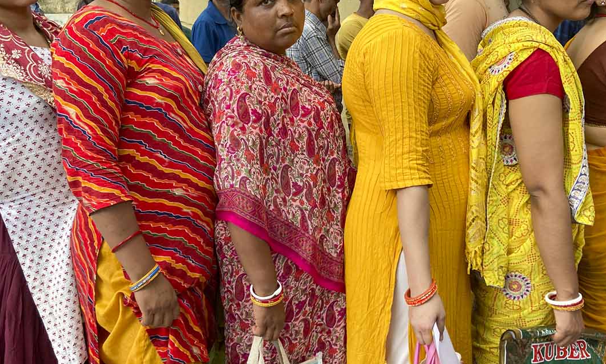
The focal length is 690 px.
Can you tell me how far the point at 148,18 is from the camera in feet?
6.47

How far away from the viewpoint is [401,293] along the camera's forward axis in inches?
75.4

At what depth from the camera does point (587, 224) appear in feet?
6.33

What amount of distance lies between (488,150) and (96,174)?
106 cm

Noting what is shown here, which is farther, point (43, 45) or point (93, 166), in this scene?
point (43, 45)

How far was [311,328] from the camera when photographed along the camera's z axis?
198 cm

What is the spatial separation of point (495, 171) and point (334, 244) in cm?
51

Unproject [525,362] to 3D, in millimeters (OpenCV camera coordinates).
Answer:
(613, 497, 1902)

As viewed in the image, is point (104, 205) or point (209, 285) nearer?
point (104, 205)

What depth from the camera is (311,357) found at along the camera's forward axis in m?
1.99

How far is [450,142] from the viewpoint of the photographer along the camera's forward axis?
1944mm

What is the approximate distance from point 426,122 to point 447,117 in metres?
0.12

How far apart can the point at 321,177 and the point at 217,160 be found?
0.30m

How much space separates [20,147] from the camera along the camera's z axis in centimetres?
195

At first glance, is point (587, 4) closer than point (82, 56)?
No

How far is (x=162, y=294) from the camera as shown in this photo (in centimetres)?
175

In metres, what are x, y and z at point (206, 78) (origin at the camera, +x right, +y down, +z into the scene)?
(-0.27, -0.29, 1.95)

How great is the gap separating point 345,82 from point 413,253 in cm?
51

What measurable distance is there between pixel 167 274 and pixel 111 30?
2.10ft

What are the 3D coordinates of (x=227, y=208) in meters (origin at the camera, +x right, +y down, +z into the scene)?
(-0.19, 0.07, 1.79)

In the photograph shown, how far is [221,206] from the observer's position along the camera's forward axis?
1.81 metres
